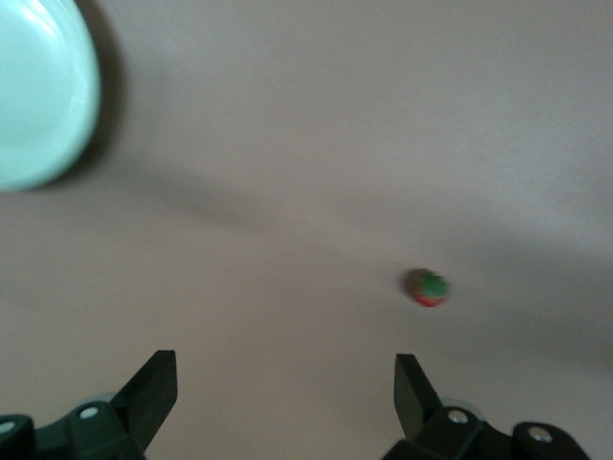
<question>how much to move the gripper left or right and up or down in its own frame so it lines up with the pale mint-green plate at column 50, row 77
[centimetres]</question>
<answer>Left 20.4 cm, then up 17.9 cm.</answer>
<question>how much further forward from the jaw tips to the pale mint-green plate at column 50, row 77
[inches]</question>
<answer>About 6.1 in.</answer>
